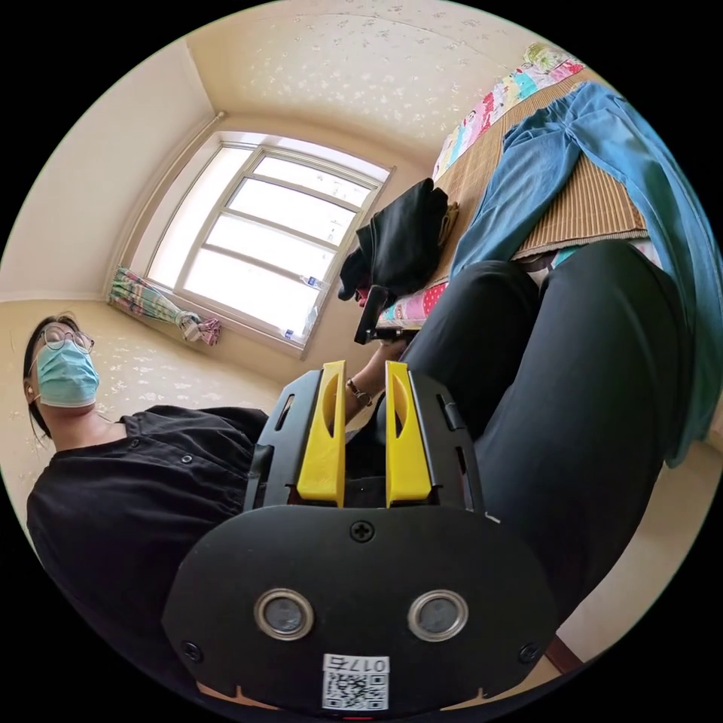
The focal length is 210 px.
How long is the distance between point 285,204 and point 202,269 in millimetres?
1151

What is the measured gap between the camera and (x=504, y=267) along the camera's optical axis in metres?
0.243

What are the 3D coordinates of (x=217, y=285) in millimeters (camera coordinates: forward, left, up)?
(1841, 1507, 875)

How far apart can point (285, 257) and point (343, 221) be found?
28.44 inches

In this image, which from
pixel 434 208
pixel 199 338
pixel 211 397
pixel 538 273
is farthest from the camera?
pixel 199 338

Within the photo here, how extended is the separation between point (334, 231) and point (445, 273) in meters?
1.875

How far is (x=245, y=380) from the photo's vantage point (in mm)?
1629

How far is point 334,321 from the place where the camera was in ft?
6.237

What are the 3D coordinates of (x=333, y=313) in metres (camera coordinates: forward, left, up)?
(1.885, 0.239, 0.501)

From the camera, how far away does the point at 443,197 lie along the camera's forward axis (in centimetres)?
61.0

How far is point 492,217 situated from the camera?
1.234 ft

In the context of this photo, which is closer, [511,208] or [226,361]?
[511,208]

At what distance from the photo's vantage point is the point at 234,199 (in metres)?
1.688

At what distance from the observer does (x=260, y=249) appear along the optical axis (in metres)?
1.855

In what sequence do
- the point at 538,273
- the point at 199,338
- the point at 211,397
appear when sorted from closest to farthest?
1. the point at 538,273
2. the point at 211,397
3. the point at 199,338

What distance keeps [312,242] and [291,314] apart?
77.1 centimetres

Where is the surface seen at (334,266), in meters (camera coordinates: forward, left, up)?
(1.917, 0.240, 0.989)

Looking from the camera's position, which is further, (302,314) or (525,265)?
(302,314)

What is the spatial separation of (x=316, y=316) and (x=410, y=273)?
1.343 metres

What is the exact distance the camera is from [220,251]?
5.824 feet

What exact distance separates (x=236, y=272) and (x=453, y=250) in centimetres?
213.2

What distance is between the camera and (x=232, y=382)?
57.85 inches

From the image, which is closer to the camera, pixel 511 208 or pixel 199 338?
pixel 511 208
